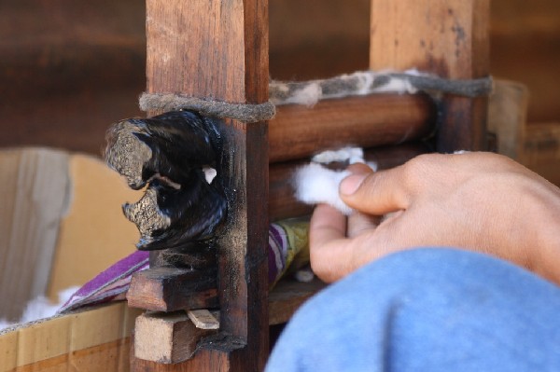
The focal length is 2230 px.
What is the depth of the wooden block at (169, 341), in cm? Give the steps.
Edge pixels: (134, 330), (215, 330)
Actual span ≈ 4.3 cm
Span in pixels = 215 - 134 = 81 px
Depth = focal length × actual span / span in pixels = 2230 × 4.3 / 81 = 118.4 cm
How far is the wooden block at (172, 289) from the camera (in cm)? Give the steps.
Edge pixels: (128, 289), (218, 289)
Actual span ≈ 4.8 cm
Span in pixels = 218 - 128 = 90 px
Depth = focal length × actual span / span in pixels = 2230 × 4.8 / 90 = 118.9 cm
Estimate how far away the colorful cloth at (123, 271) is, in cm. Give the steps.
Edge pixels: (58, 309), (307, 255)
Actual span ≈ 14.3 cm
Span in pixels = √((307 - 58)² + (309 - 255)²) = 255 px
Depth = focal length × actual span / span in pixels = 2230 × 14.3 / 255 = 125.1 cm
